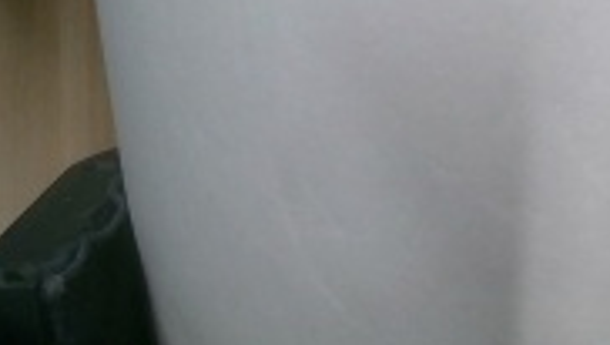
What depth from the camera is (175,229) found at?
2.76 inches

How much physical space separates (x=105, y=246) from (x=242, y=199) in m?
0.020

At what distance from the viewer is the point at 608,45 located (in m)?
0.054

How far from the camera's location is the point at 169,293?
0.074 m

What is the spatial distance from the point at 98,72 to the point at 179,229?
22.3cm

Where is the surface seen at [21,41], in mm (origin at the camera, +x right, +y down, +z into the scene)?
(-110, -51, 291)

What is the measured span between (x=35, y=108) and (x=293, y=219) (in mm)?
234

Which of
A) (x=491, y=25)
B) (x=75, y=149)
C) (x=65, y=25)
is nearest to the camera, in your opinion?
(x=491, y=25)

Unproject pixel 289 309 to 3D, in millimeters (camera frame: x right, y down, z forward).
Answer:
(-1, 12, 64)

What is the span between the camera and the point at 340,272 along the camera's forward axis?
2.42 inches

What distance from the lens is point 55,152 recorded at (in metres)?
0.260

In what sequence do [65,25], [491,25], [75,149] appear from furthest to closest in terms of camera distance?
[65,25]
[75,149]
[491,25]

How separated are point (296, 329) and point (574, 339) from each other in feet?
0.078

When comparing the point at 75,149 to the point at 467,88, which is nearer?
the point at 467,88

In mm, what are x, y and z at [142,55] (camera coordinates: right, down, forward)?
(-14, -11, 66)

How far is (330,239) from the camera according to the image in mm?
61

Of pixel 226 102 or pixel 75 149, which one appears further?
pixel 75 149

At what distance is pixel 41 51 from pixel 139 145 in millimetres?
236

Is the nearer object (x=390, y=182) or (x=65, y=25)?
(x=390, y=182)

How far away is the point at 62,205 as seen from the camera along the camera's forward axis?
0.267ft

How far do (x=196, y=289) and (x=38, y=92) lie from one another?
8.96 inches

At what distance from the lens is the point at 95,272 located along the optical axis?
7.3 centimetres

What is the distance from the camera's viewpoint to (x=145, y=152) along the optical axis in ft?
0.231
